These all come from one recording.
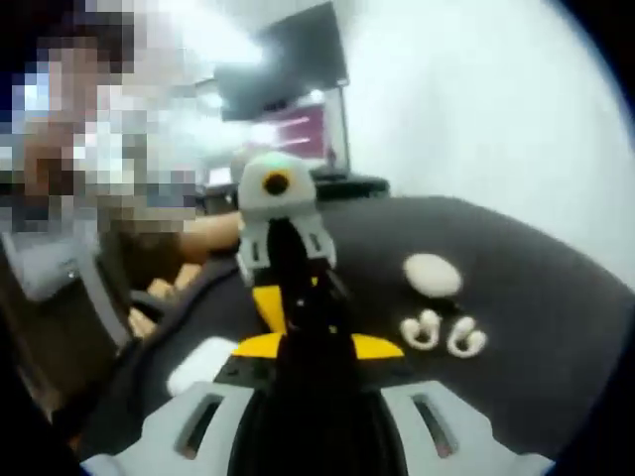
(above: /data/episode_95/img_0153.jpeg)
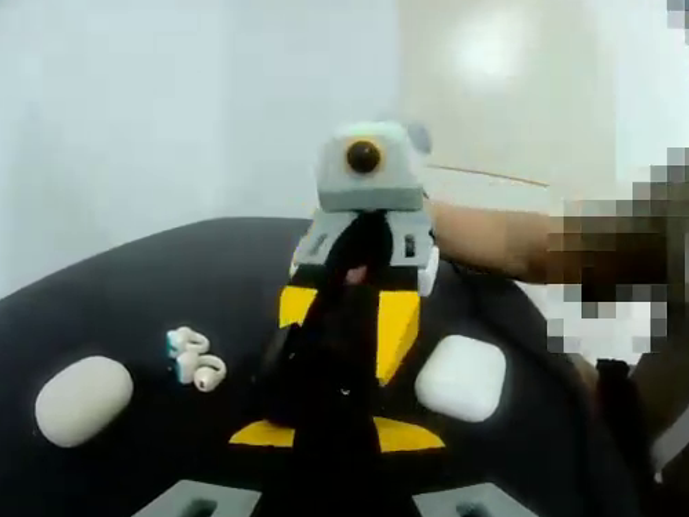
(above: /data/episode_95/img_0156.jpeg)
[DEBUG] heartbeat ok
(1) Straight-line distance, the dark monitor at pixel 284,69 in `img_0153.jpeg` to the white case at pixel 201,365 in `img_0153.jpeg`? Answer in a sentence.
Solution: They're about 0.818 m apart.
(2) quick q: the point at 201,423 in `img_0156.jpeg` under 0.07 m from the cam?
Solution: no
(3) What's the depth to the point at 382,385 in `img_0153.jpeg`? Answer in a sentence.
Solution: The depth is 0.057 m.
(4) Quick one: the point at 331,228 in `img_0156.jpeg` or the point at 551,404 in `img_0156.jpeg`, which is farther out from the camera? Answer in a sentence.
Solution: The point at 331,228 in `img_0156.jpeg` is the more distant one.
